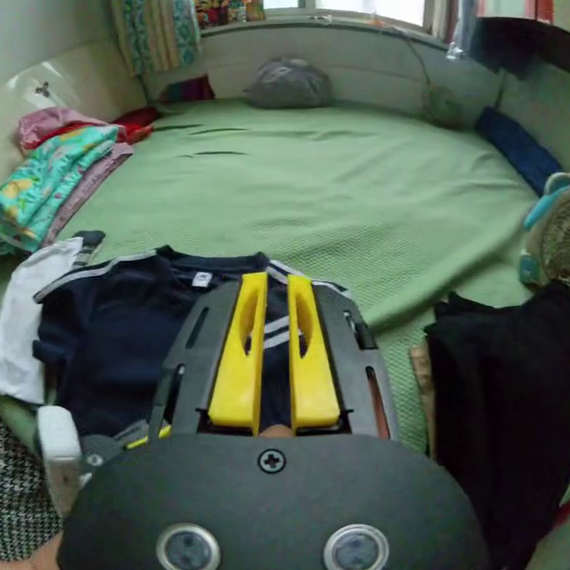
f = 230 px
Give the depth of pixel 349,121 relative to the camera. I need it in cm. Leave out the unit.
79.7
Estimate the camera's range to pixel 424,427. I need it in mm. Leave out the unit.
235
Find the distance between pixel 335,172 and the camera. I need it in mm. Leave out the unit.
555
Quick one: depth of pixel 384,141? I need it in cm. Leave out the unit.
68.5
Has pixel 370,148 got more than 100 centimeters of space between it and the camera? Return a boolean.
False
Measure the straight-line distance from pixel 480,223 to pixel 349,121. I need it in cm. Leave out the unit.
66.8
